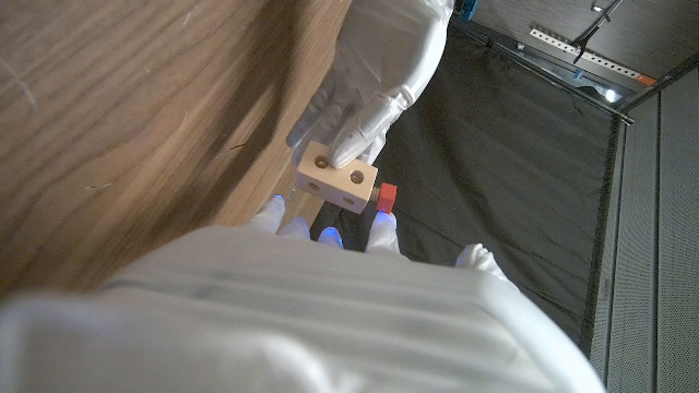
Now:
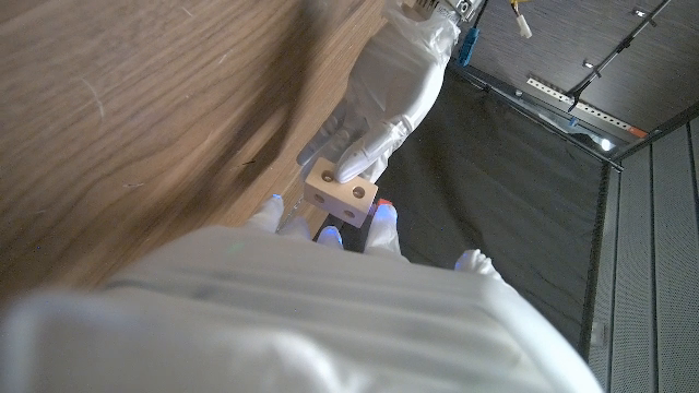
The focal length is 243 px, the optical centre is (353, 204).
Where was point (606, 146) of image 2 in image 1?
[612, 98]
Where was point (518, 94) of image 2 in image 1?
[520, 48]
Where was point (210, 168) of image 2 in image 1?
[191, 157]
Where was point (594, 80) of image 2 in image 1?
[603, 25]
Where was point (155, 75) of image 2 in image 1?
[98, 44]
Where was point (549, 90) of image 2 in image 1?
[554, 40]
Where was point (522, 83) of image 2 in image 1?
[525, 35]
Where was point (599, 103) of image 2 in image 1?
[606, 51]
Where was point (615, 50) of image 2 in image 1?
out of view
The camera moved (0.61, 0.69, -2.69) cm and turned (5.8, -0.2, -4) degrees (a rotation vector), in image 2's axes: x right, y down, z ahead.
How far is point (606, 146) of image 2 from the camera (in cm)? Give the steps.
Same point in image 1: (612, 98)
Lens distortion: small, but non-square pixels can throw off triangulation
Depth ~ 181.8 cm
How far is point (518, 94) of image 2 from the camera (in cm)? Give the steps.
Same point in image 1: (520, 48)
Lens distortion: small, but non-square pixels can throw off triangulation
Depth ~ 192.1 cm
